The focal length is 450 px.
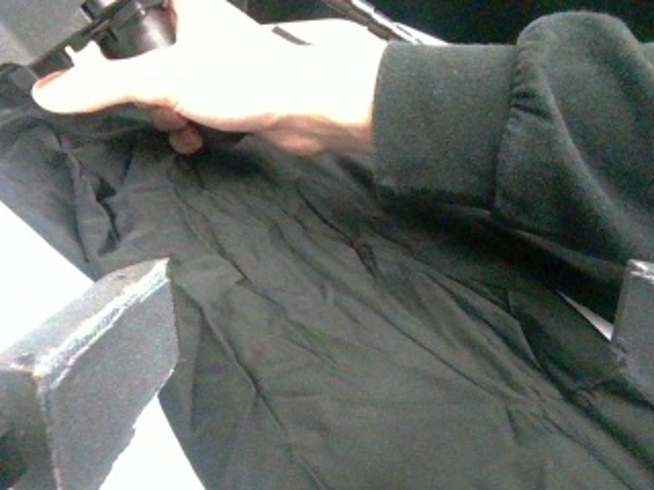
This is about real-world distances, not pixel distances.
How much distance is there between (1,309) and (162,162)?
112mm

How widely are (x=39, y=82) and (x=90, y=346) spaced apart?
191 millimetres

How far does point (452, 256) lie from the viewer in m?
0.236

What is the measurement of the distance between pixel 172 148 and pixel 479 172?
180 millimetres

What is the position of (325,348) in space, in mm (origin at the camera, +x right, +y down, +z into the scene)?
(0, 42, 180)

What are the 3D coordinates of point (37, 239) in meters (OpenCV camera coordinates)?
(-0.130, -0.002, 0.208)

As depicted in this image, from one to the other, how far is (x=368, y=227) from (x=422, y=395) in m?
0.103

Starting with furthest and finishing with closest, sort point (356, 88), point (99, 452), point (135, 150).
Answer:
point (135, 150)
point (356, 88)
point (99, 452)

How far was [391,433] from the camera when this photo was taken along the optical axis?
155 mm

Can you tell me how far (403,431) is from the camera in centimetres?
15.6

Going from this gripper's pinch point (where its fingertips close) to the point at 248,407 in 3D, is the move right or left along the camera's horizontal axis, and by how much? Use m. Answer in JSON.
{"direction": "left", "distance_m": 0.044}

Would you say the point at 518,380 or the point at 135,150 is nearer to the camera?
the point at 518,380

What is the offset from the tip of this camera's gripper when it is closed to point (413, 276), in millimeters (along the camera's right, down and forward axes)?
(27, 8, 108)

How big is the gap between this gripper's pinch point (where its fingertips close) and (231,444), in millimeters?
81

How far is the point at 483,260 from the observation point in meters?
0.234

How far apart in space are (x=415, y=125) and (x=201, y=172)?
0.430 ft

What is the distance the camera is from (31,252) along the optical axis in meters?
0.202

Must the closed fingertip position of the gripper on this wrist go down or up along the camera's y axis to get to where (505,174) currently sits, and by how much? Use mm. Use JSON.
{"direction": "up", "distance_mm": 36}

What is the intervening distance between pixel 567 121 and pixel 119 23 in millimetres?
203

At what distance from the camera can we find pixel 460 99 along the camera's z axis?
0.592ft

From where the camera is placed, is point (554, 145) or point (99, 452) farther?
point (554, 145)

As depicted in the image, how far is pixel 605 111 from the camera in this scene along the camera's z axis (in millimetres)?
162

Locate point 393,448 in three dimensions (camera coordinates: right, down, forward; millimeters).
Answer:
(23, 70, 151)

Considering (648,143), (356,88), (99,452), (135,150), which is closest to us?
(99,452)

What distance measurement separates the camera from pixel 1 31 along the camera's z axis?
0.186 meters

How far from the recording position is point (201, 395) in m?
0.158

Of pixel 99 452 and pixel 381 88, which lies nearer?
pixel 99 452
